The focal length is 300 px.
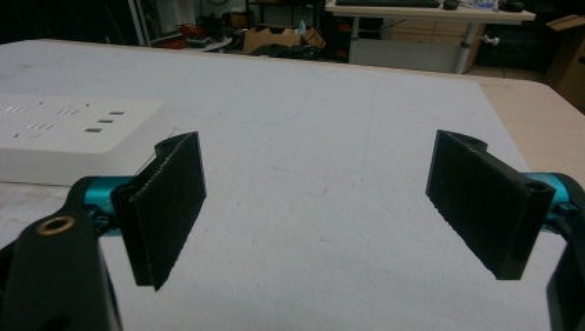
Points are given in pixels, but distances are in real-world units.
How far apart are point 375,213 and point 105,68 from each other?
44.1cm

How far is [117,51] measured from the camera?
50.6 cm

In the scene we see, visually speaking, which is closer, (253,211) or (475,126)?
(253,211)

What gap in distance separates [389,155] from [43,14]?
7.107 feet

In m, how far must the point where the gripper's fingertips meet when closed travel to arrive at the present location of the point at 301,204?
0.08

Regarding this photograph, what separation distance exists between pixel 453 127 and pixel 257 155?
18.4cm

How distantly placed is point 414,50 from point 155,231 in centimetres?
185.9

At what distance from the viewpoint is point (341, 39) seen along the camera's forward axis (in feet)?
8.45

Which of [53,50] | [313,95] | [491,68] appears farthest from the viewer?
[491,68]

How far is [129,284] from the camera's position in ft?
0.47

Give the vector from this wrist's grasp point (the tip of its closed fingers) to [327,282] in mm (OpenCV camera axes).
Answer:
(8, 50, 33)

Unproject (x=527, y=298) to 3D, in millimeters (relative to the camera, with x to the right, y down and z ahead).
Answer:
(109, 62, 138)

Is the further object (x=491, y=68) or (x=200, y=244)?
(x=491, y=68)

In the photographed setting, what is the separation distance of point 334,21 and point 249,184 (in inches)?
107.99

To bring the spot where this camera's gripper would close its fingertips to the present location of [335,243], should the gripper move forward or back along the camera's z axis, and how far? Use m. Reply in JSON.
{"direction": "forward", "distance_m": 0.053}

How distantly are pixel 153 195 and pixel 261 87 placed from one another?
0.30 m

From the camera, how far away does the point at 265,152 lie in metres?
0.24

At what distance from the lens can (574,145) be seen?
0.919 ft

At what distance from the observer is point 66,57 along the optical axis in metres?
0.48

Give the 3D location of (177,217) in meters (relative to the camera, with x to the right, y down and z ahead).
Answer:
(-0.034, 0.015, 0.088)

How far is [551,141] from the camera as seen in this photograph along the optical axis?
0.935ft

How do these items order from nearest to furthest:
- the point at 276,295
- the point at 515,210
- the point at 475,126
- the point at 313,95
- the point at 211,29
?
the point at 515,210
the point at 276,295
the point at 475,126
the point at 313,95
the point at 211,29

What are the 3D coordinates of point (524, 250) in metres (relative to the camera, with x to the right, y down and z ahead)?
(0.056, 0.021, 0.072)

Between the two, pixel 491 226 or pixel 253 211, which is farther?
pixel 253 211

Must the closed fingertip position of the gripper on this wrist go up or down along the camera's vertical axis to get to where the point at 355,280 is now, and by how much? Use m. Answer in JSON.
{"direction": "down", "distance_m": 0.050}

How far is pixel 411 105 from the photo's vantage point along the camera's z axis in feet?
1.05

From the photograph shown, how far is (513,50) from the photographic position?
210.2cm
